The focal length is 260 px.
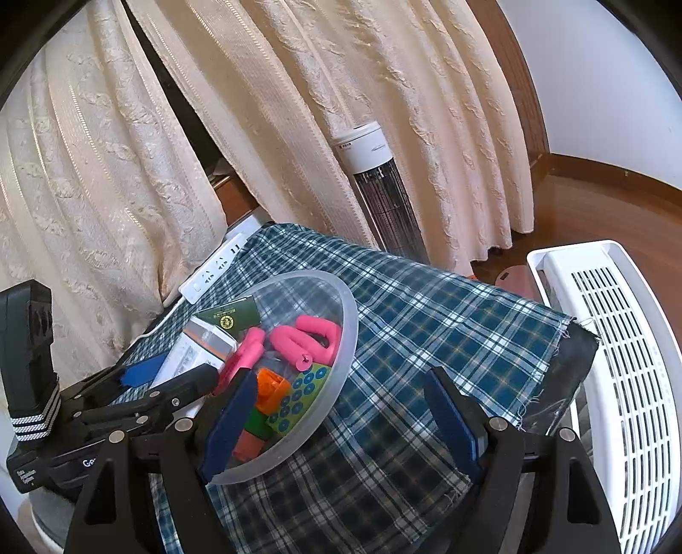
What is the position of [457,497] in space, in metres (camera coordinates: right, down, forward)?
(0.057, 0.099, 0.095)

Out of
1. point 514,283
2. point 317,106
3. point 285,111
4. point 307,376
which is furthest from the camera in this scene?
point 514,283

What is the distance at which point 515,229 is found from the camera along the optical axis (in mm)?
1120

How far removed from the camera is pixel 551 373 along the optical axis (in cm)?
11.4

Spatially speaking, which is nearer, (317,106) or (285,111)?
(285,111)

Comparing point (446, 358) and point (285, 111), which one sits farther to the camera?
point (285, 111)

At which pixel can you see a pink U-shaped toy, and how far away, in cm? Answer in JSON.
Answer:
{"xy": [310, 336], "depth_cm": 22.9}

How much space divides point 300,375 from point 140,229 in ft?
1.746

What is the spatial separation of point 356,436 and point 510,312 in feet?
0.443

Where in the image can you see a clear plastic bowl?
(348, 336)

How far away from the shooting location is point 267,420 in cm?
17.6

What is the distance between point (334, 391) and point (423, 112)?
2.557 ft

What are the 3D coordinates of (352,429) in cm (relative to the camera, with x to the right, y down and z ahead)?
(0.6, 8.5, 15.9)

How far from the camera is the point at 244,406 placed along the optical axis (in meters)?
0.096

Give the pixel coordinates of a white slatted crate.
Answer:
[617, 375]

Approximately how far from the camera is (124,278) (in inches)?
16.54

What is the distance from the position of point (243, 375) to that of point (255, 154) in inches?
23.36

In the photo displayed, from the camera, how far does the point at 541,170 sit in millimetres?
1486

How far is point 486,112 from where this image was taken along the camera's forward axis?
2.505 feet

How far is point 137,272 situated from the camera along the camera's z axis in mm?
445
